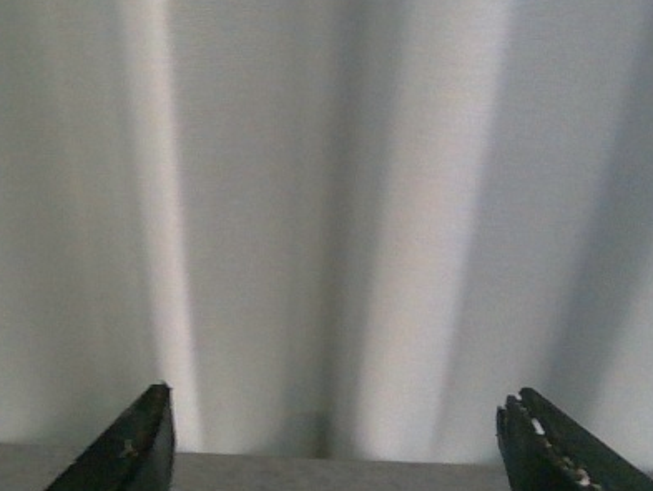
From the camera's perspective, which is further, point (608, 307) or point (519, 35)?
point (608, 307)

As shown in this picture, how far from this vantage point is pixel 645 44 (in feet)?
1.10

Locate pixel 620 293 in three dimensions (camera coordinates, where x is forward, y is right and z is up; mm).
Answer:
(423, 181, -30)

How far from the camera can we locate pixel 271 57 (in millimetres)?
314

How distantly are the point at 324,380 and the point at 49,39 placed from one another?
28.1cm

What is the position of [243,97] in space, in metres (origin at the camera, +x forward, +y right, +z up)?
(0.315, -0.040, 0.071)

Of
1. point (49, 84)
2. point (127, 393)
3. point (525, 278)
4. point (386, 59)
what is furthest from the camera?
point (127, 393)

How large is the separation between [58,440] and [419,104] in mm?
355

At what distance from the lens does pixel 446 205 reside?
0.33 metres

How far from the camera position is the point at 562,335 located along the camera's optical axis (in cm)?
44.6

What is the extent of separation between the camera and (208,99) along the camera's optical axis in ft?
0.99

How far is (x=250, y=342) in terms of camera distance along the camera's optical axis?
404 millimetres

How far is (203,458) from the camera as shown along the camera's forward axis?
445 millimetres

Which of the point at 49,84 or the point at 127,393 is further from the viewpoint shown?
the point at 127,393

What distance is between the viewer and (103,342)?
0.45 meters

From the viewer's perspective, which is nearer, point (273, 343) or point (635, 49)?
point (635, 49)

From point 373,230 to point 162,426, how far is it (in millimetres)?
290

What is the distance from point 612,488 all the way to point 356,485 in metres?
0.38

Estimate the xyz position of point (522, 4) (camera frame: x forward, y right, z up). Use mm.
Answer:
(275, 79, 98)

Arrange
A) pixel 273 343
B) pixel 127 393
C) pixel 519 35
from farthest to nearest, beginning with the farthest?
pixel 127 393 > pixel 273 343 > pixel 519 35

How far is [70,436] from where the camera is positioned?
47.7cm

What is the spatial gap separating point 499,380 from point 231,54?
0.26 m

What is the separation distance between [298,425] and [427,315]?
161 mm
